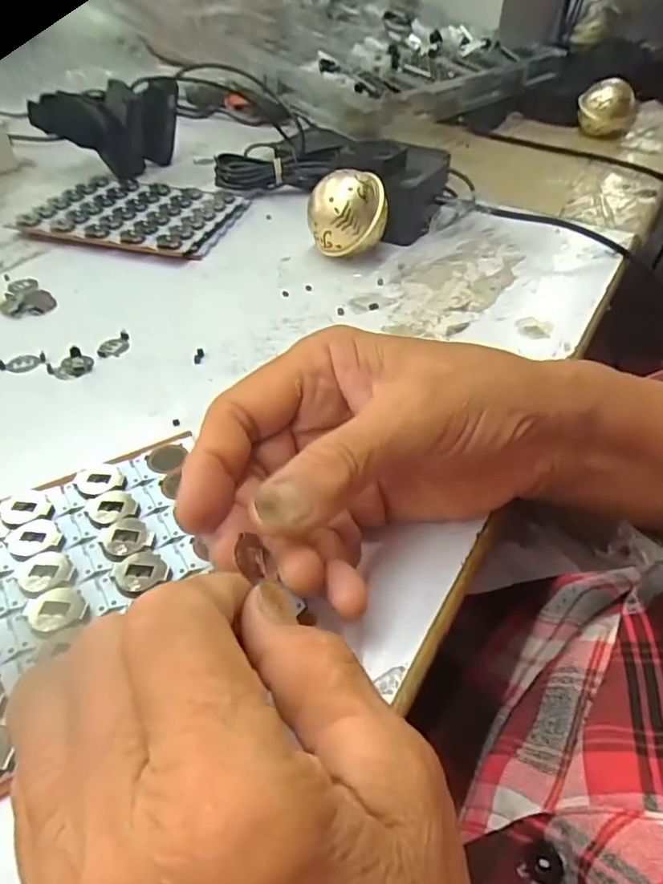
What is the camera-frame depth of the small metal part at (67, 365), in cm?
31.0
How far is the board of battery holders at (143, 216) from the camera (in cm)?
44.7
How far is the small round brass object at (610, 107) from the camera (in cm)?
62.5
